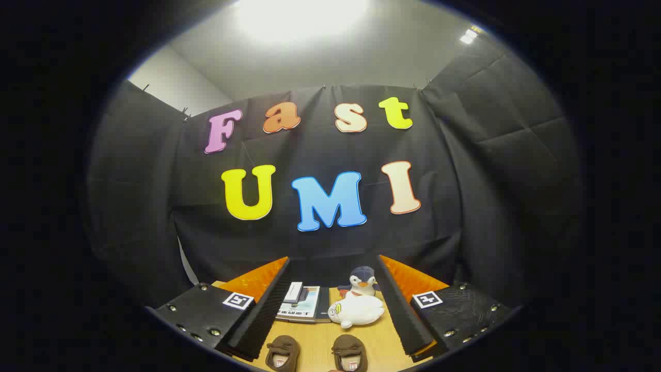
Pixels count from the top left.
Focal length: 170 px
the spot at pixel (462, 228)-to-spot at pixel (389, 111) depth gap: 20.9 cm
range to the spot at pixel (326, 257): 79.1 cm
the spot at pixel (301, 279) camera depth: 77.2 cm
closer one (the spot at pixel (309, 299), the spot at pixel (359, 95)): The spot at pixel (309, 299)
